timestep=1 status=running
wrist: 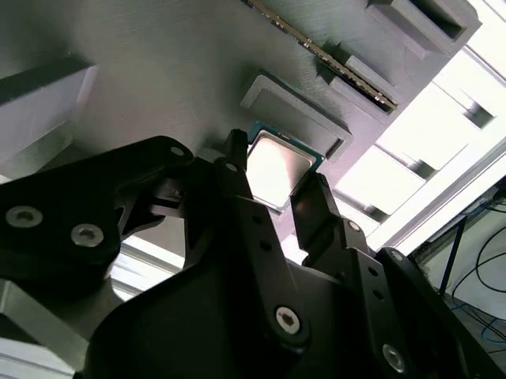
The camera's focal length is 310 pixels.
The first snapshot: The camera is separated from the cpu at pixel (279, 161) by 0.147 meters.
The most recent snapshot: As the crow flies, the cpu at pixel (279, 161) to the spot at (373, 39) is 0.071 meters.
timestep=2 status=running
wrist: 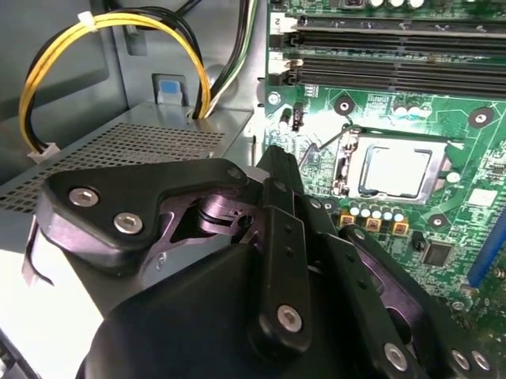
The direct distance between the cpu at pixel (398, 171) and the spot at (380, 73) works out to 0.063 meters.
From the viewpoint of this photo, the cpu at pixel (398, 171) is 0.199 meters away.
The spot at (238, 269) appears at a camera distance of 0.080 meters.
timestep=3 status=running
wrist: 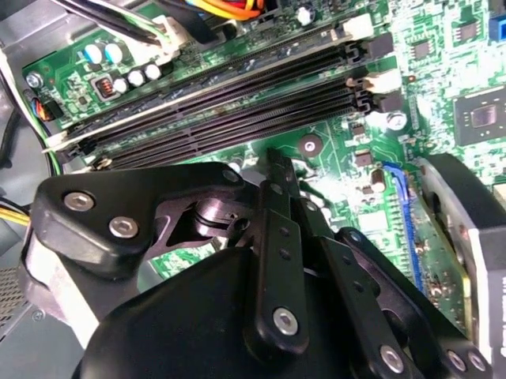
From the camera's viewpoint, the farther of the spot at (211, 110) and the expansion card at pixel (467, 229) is the spot at (211, 110).
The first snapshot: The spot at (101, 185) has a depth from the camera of 0.080 meters.
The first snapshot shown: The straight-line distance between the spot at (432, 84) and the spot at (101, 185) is 0.164 meters.
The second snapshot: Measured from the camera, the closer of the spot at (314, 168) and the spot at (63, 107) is the spot at (63, 107).
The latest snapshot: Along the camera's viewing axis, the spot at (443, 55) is 0.120 meters out.
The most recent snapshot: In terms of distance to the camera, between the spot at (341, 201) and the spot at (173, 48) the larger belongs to the spot at (341, 201).
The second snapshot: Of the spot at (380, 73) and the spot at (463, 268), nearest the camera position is the spot at (380, 73).
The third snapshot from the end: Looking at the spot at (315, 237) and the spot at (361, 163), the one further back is the spot at (361, 163).
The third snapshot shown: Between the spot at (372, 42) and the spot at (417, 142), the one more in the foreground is the spot at (372, 42).
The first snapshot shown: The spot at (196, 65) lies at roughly 0.150 meters from the camera.
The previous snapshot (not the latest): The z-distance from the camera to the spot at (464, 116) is 0.178 meters.
